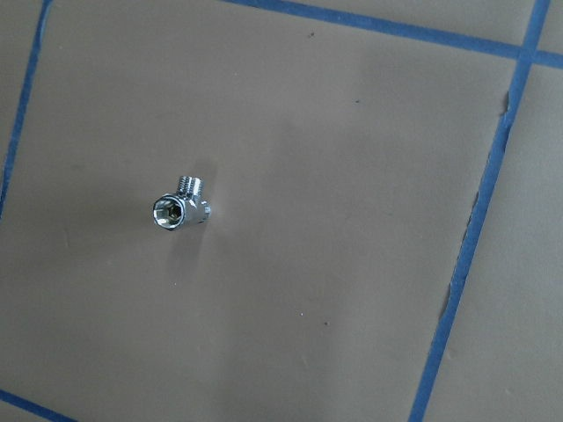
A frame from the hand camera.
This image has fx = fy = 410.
> For the log: distance between pixel (425,396) and the threaded stub at (189,184)?
A. 0.430 m
B. 0.076 m
C. 0.241 m
D. 0.136 m
C. 0.241 m
> Straight-line distance, pixel (326,32) to the valve at (180,209)?
A. 0.178 m
B. 0.369 m
C. 0.766 m
D. 1.592 m
A. 0.178 m
> Quick one: depth of the valve at (180,209)?
A. 0.128 m
B. 0.302 m
C. 0.197 m
D. 0.463 m
B. 0.302 m
> Given 0.6 m, is the threaded stub at (189,184) nearer the camera than that?
A. No
B. Yes
B. Yes
> Pixel (111,163) is how far from the camera?
A. 0.354 m
B. 0.753 m
A. 0.354 m
> Distance of pixel (156,381) from the lens?
A. 0.349 m
B. 0.724 m
A. 0.349 m
> So how far is pixel (111,163) from pixel (413,69)?
A. 0.150 m
B. 0.260 m
B. 0.260 m
